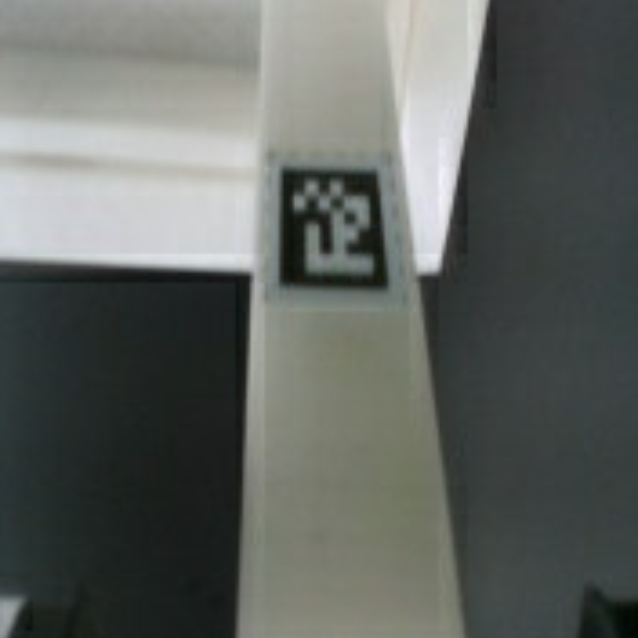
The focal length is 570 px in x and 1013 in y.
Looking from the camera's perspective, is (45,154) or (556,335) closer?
(45,154)

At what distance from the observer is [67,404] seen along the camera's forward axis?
0.255m

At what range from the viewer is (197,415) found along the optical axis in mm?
263

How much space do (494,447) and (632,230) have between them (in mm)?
82

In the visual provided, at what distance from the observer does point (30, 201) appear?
182mm

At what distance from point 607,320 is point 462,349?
62 millimetres

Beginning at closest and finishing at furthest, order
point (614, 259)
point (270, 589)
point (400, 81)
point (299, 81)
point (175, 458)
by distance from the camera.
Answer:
point (270, 589), point (299, 81), point (400, 81), point (614, 259), point (175, 458)

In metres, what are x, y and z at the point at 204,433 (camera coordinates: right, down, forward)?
(-0.054, 0.030, 0.268)

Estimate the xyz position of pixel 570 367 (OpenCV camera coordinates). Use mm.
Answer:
(114, 13, 264)

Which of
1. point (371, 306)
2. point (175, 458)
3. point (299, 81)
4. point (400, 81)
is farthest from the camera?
point (175, 458)

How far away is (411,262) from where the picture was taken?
0.349ft

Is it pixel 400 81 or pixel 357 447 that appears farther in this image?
pixel 400 81

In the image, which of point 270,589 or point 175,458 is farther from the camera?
point 175,458

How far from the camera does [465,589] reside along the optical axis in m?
0.326

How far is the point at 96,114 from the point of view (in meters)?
0.177

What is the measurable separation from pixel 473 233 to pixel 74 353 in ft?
0.558

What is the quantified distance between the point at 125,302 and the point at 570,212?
0.594ft

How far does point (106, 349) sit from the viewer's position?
244mm

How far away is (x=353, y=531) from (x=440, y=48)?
0.368 feet

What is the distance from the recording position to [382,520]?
82 mm

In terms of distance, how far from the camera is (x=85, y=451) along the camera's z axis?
0.877ft

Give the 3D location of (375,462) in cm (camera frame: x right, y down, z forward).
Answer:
(0.8, 1.2, 8.6)

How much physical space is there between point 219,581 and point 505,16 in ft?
0.707
